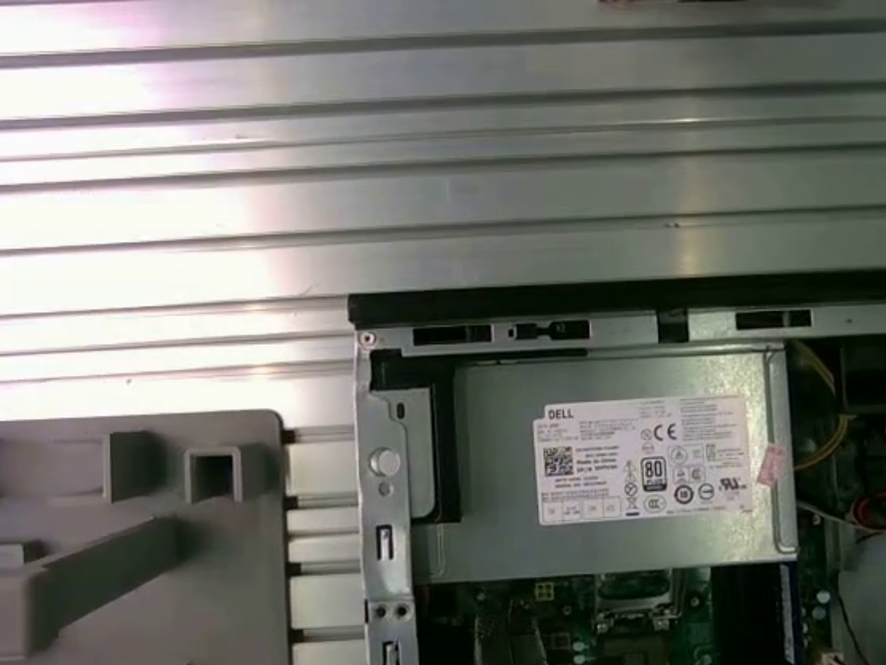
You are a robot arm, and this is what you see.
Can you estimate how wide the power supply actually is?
About 7.7 cm

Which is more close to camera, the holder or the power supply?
The power supply

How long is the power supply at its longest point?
About 11.2 cm

